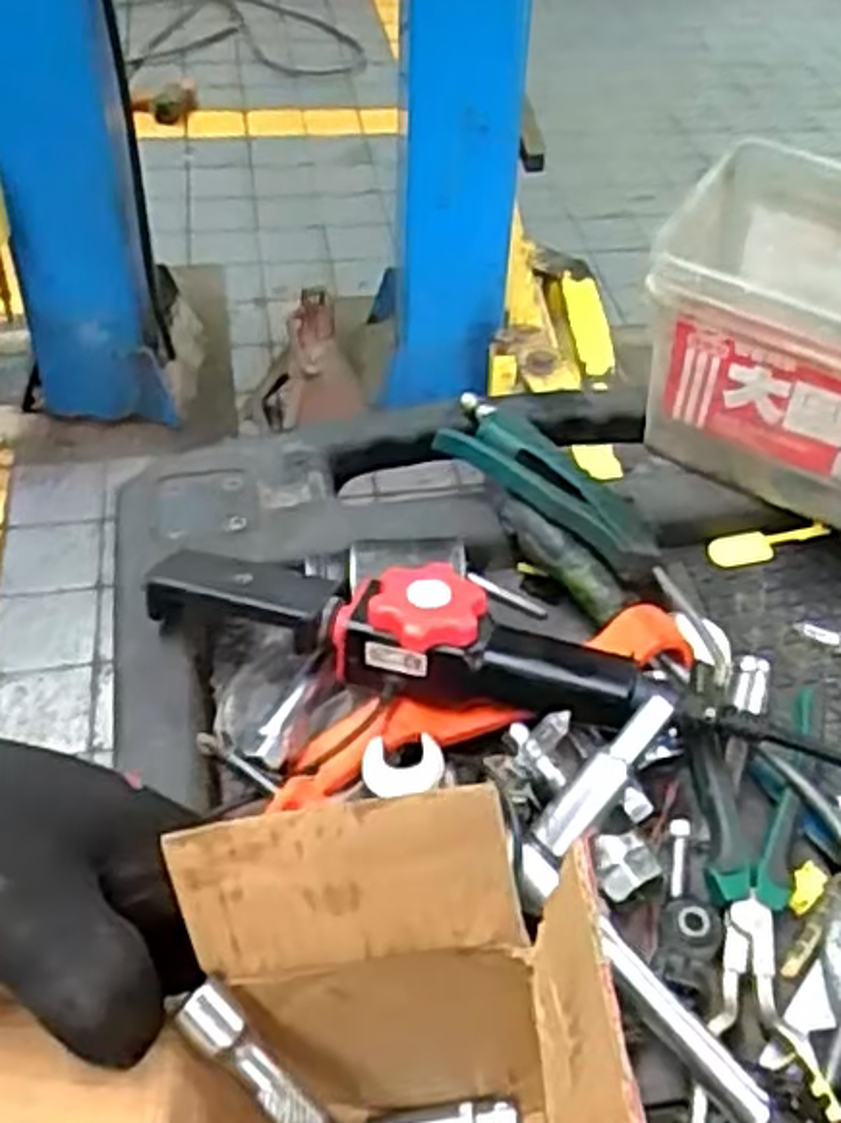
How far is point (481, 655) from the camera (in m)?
0.48
